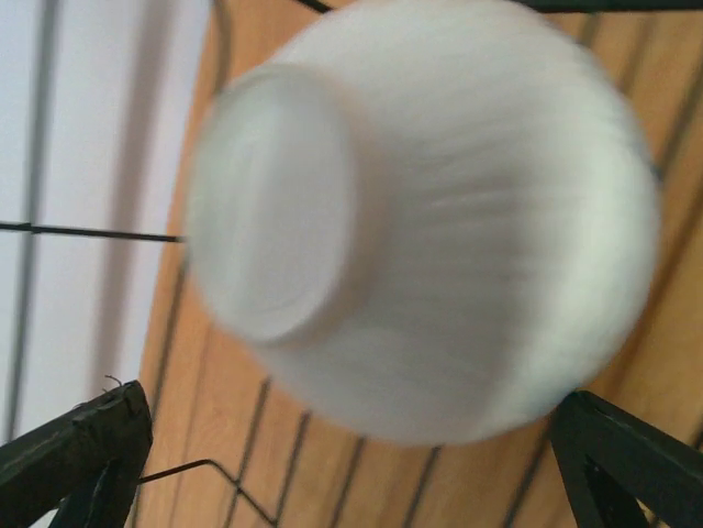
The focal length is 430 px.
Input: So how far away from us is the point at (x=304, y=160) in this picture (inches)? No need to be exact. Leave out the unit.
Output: 3
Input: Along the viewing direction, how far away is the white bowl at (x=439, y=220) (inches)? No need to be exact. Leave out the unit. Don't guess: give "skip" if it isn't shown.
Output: 3
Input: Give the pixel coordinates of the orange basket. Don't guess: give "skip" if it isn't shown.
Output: skip
